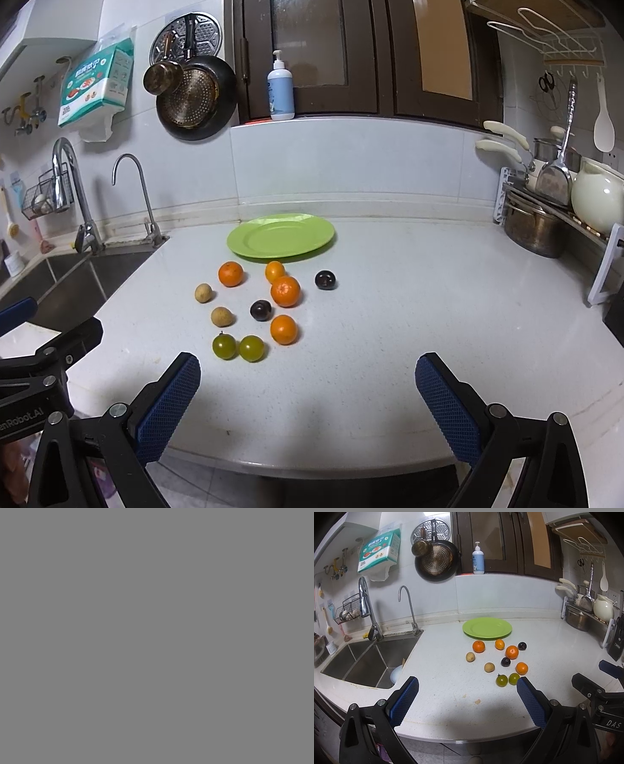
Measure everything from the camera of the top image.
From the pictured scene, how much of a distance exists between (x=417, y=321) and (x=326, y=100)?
1.832 ft

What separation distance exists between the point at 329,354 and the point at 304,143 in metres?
0.483

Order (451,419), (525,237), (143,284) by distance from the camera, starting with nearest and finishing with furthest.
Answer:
(451,419), (143,284), (525,237)

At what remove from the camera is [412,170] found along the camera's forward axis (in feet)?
1.958

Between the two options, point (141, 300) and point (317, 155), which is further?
point (317, 155)

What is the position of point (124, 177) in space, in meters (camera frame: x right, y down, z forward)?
(-0.558, -0.241, 0.611)

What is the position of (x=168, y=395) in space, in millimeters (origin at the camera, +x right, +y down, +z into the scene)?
(-51, 49, 73)

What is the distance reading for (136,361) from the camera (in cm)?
25.2

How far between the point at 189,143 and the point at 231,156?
0.123m

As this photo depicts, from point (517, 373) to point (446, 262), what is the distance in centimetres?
25.7

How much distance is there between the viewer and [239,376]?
244 millimetres

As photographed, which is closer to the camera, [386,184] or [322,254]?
[322,254]

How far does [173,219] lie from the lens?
0.661 metres

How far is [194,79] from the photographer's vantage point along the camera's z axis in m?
0.461

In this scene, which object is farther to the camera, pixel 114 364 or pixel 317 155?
pixel 317 155

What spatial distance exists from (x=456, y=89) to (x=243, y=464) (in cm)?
87.0

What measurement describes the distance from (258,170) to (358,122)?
10.47 inches

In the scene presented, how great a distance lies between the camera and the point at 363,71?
0.542 meters

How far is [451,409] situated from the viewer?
6.9cm

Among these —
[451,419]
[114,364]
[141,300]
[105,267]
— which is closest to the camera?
[451,419]

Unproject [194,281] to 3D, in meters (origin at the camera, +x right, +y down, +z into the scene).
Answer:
(-0.201, 0.044, 0.413)

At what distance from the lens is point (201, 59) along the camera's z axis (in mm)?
447

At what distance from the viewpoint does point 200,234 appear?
0.609 m
